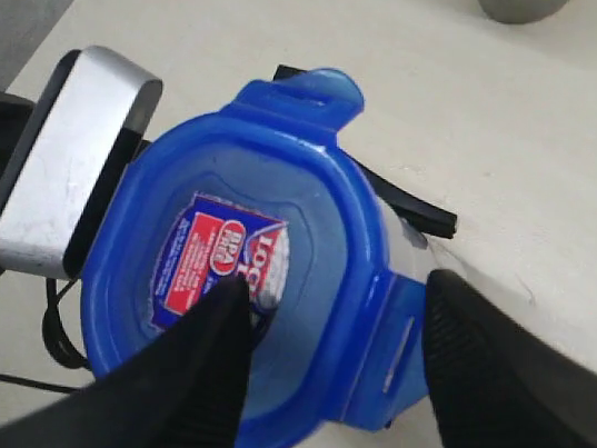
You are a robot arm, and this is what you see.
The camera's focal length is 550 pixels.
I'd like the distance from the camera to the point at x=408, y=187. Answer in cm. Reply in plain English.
Relative to the camera, the point at x=408, y=187 sits at a depth of 33.3 centimetres.
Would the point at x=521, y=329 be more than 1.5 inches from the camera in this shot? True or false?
True.
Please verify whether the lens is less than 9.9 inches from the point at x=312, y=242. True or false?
True.
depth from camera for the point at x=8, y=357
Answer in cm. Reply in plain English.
In camera coordinates, the point at x=8, y=357 has a depth of 46.3 centimetres.
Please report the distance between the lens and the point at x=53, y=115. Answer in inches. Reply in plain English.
The point at x=53, y=115 has a depth from the camera of 7.2 inches.
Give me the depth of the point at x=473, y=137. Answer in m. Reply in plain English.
Looking through the camera, the point at x=473, y=137 is about 0.323 metres away.
